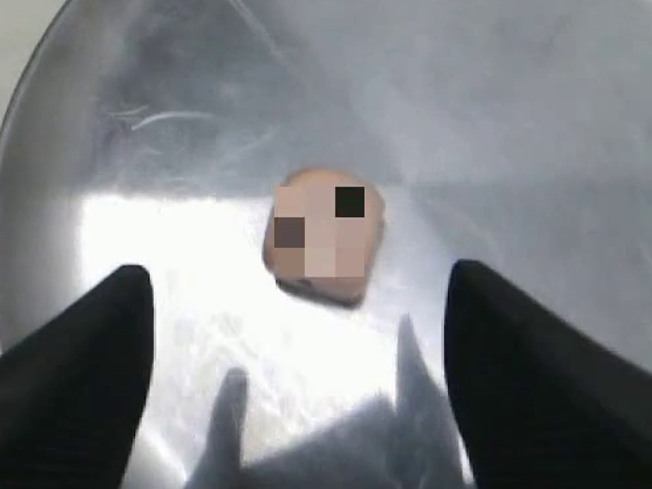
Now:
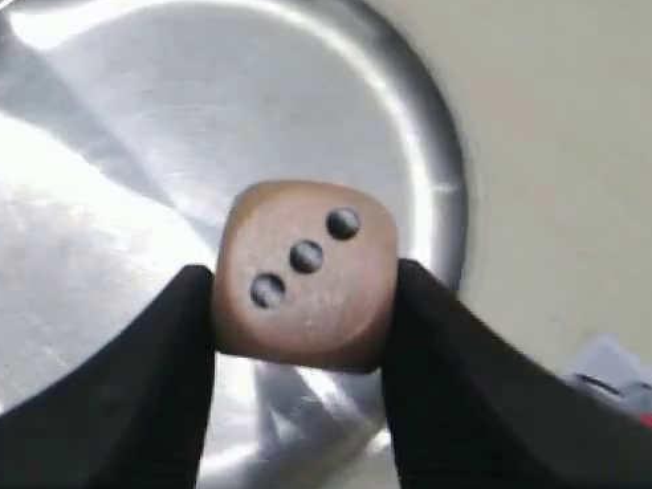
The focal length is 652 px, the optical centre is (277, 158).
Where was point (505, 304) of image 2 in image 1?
out of view
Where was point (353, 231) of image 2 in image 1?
moved
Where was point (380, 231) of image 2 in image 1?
moved
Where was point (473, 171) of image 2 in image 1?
out of view
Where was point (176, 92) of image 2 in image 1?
[385, 21]
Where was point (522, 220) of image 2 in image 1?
out of view
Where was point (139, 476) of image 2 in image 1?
on the gripper
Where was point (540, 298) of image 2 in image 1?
out of view
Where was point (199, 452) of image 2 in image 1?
on the gripper
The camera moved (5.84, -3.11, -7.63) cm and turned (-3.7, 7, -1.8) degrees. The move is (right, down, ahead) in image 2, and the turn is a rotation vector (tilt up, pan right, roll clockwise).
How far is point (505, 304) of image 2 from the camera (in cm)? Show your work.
Same point in image 1: out of view, so can't triangulate
Depth ≈ 28.6 cm
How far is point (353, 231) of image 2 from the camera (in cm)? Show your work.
Same point in image 1: it moved, so can't triangulate
Depth ≈ 10.8 cm
